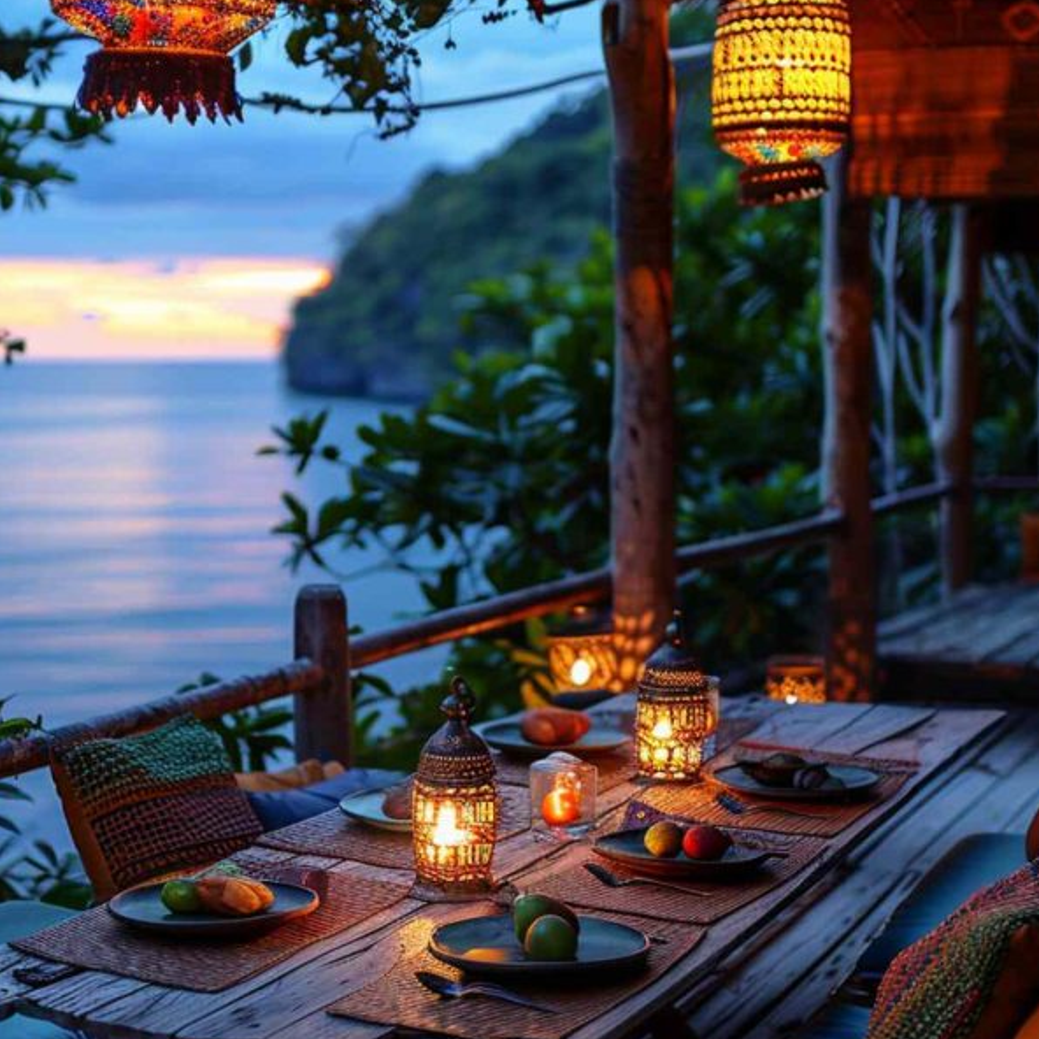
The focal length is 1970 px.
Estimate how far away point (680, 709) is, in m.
3.629
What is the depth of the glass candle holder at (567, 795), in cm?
329.9
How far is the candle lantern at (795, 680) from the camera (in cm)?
649.2
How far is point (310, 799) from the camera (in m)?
4.133
